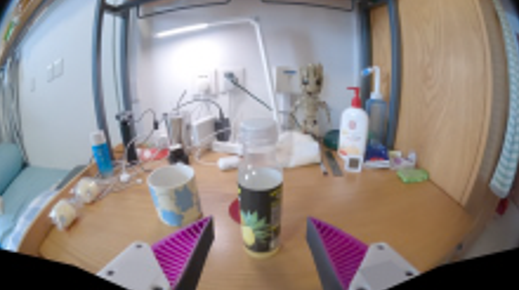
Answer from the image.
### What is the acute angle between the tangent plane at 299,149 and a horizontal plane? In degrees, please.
68

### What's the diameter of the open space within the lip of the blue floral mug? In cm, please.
7.7

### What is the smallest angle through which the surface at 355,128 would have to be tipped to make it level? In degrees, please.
89

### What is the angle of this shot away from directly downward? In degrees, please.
69

